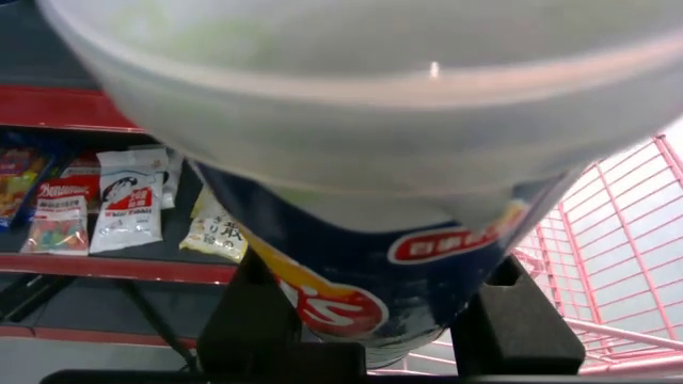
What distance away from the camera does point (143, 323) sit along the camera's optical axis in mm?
1051

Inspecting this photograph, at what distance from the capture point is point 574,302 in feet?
1.99

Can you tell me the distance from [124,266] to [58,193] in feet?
0.69

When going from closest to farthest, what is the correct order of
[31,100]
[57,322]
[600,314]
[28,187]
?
[31,100]
[600,314]
[28,187]
[57,322]

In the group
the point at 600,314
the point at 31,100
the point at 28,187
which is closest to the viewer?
the point at 31,100

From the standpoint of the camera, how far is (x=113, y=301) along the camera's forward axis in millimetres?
1080

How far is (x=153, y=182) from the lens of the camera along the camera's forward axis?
75.0 cm

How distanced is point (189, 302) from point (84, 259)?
0.43 meters

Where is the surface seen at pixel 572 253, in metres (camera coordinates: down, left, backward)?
(0.114, -0.434, -0.655)

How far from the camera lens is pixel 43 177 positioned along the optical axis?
782 millimetres

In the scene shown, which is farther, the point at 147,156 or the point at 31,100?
the point at 147,156

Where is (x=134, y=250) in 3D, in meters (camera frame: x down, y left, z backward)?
(0.118, 0.411, -0.716)

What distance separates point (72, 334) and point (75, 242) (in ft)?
1.73

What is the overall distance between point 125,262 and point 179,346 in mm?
458

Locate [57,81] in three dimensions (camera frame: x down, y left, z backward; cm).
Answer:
(-11.2, 28.4, -35.9)

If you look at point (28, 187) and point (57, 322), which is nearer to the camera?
point (28, 187)

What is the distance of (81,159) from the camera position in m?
0.83

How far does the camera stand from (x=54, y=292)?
3.559 ft

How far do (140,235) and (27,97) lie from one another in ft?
1.35

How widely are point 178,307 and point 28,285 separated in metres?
0.44

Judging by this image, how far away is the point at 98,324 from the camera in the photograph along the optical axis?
1.05m

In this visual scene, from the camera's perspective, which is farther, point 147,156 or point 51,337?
point 51,337

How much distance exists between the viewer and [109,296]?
3.564 feet
